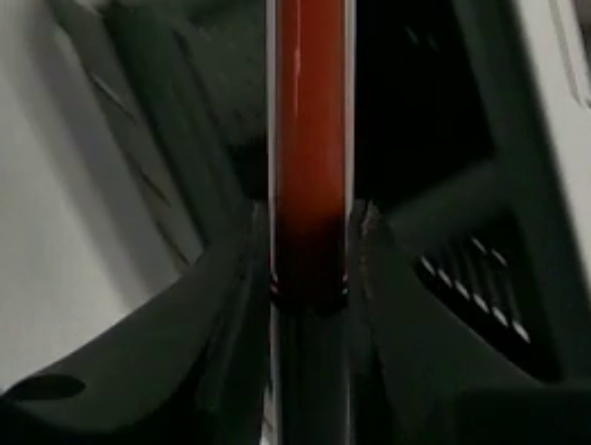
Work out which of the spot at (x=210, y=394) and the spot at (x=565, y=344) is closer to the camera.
The spot at (x=210, y=394)
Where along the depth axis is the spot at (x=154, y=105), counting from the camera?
22.0 cm
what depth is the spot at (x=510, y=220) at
27.5 cm
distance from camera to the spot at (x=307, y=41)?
12.2 cm
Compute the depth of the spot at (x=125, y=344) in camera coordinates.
9.0 cm
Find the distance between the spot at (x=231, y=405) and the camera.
9.2 cm
